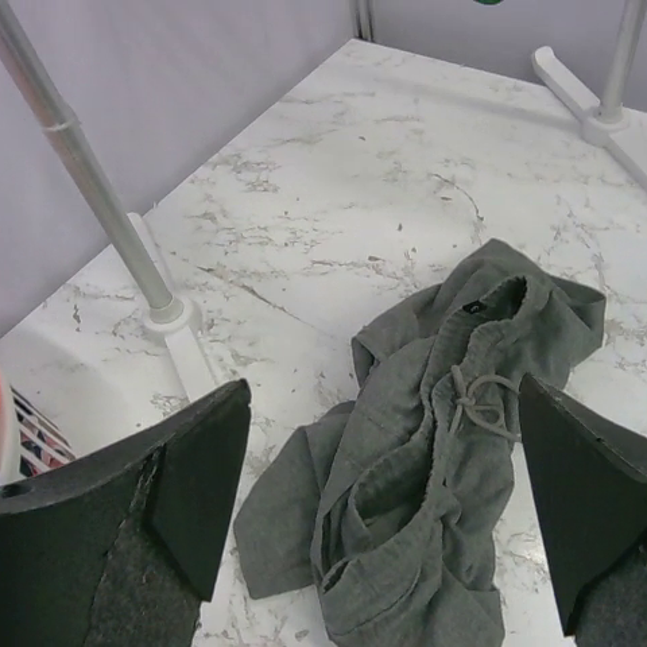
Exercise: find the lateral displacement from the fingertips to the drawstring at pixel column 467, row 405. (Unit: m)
0.068 m to the right.
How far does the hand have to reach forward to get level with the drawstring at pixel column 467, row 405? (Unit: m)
0.154 m.
